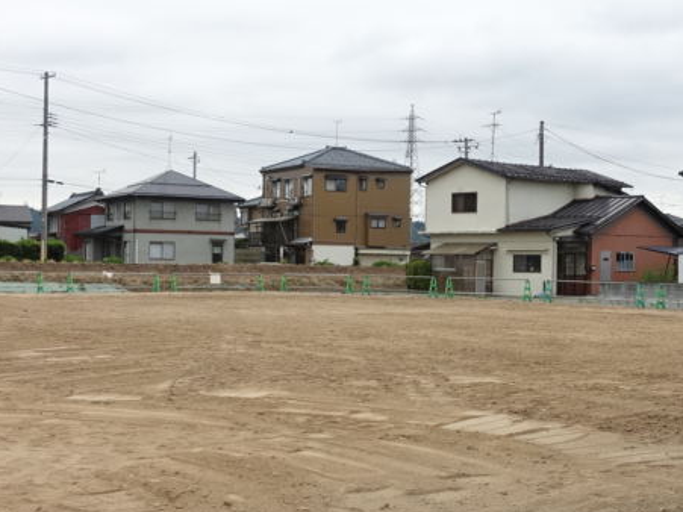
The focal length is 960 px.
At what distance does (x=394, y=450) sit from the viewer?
307 inches

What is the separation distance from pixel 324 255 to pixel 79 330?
36965mm

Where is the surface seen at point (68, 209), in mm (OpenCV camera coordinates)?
(-20284, -3441, 74663)

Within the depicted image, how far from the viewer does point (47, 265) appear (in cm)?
4468

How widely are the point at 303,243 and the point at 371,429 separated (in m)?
48.3

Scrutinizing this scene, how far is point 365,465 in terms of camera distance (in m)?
7.25

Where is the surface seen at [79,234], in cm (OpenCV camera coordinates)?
(-1759, -146, 6728)

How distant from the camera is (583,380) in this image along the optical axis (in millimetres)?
11755

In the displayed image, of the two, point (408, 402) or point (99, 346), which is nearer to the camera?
point (408, 402)

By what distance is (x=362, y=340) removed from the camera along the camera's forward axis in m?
17.3

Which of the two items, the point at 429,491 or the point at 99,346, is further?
the point at 99,346

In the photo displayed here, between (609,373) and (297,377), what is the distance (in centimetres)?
411

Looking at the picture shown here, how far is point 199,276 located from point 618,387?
106 feet

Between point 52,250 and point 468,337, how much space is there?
42.4m

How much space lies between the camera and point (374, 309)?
89.2 feet

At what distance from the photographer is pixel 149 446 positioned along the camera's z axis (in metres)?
8.11

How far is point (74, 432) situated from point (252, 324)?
12039mm

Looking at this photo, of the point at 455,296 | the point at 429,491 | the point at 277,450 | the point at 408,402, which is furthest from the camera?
the point at 455,296

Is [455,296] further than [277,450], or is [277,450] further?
[455,296]

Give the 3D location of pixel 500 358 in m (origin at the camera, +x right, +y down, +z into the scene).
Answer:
(2.41, 1.55, 14.32)

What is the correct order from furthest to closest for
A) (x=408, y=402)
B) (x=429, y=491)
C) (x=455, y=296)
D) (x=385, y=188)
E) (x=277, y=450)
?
(x=385, y=188) > (x=455, y=296) > (x=408, y=402) > (x=277, y=450) > (x=429, y=491)

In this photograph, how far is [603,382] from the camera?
11615 millimetres

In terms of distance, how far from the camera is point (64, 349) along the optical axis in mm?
15784
